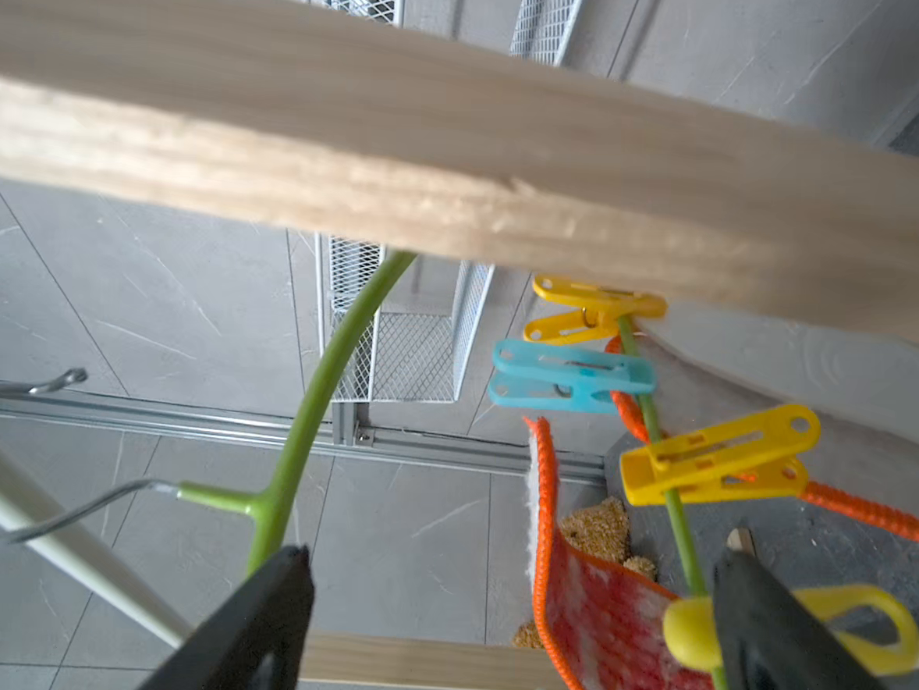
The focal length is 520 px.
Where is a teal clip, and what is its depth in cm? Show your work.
Location: (554, 378)
Edges: (497, 371), (652, 389)
Apparent size = sqrt((652 - 497)^2 + (389 - 371)^2) = 156 px
Physical size: about 5.3 cm
Depth = focal length * physical size / apparent size = 520 * 5.3 / 156 = 17.7 cm
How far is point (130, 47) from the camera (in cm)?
5.1
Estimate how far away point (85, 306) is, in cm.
60.8
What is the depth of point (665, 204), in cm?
5.7
